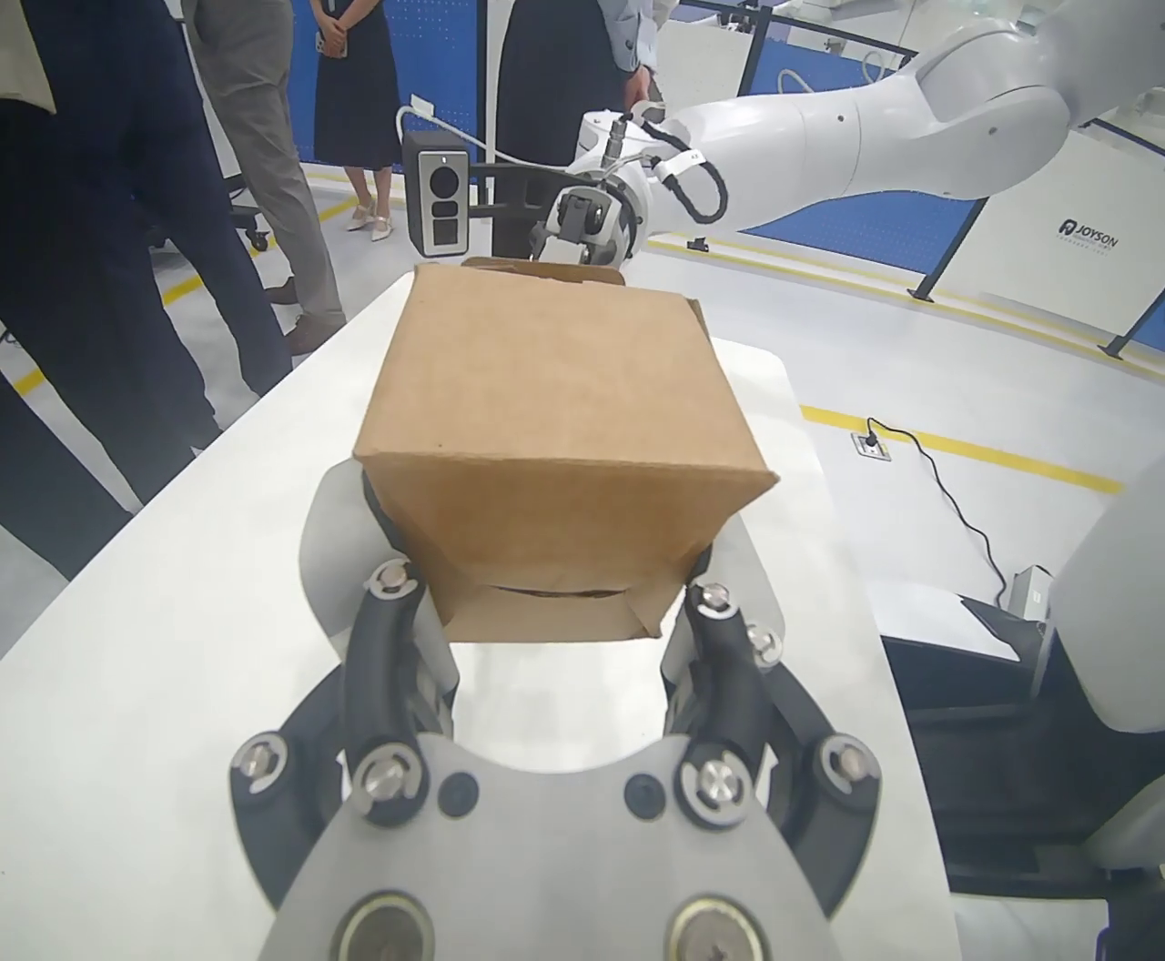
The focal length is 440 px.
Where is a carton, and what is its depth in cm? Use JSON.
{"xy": [557, 409], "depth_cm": 8.5}
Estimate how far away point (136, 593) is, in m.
0.279
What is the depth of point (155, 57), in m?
0.700
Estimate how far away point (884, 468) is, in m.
1.491
